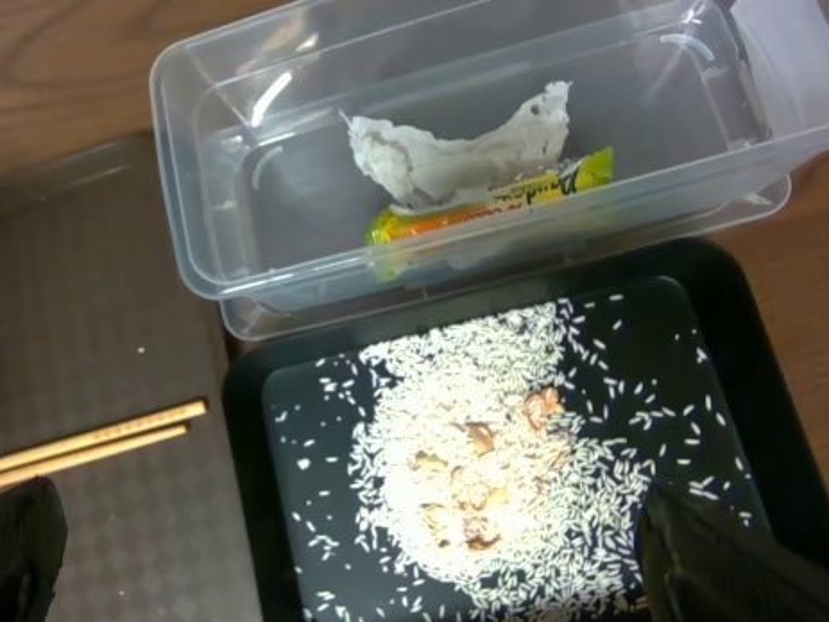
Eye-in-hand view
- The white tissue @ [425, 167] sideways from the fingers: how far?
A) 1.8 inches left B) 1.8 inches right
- B
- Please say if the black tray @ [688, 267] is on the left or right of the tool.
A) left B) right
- B
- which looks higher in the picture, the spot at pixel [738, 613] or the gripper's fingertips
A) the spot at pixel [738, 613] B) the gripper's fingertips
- B
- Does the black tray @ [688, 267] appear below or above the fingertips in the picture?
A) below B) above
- B
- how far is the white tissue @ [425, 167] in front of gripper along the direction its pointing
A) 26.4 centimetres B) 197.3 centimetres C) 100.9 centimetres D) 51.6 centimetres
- A
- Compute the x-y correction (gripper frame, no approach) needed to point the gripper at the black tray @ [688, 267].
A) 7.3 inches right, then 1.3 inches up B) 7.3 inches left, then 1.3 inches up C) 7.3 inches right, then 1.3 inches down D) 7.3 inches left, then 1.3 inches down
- C
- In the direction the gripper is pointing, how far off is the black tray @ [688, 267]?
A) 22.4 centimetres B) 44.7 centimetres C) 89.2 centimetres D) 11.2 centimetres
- A
